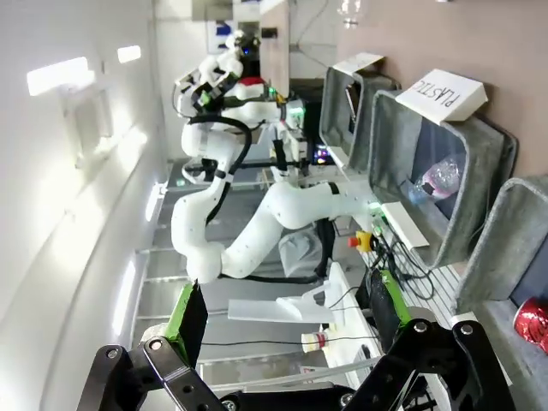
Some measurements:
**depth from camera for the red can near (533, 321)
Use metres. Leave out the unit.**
0.264

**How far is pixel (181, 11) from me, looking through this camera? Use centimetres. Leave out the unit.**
411.2

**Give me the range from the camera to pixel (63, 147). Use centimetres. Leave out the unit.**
204.8

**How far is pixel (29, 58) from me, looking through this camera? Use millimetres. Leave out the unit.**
1496

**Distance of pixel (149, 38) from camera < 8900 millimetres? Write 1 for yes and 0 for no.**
1

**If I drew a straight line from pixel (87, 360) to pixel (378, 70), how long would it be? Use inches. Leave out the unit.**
103.7

